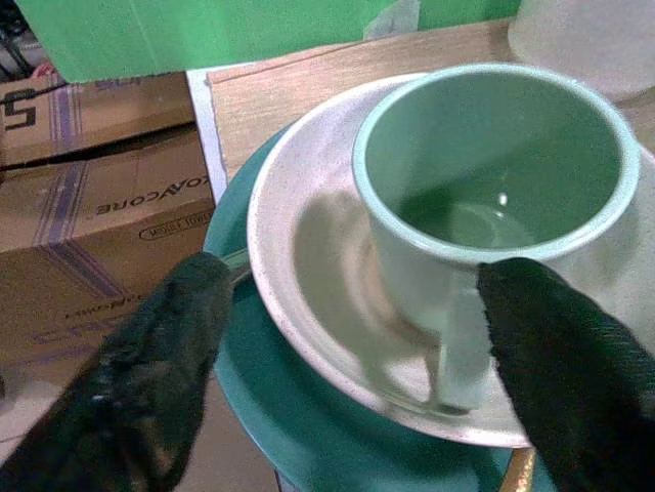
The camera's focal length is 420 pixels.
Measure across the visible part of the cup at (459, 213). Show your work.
Real span ~ 10.2 cm
Edge pixels: (393, 303), (560, 76)
Span in pixels = sqrt((560 - 393)**2 + (303 - 76)**2) = 282 px
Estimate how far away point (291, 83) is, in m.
0.293
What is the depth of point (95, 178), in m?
0.503
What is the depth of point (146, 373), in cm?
6.3
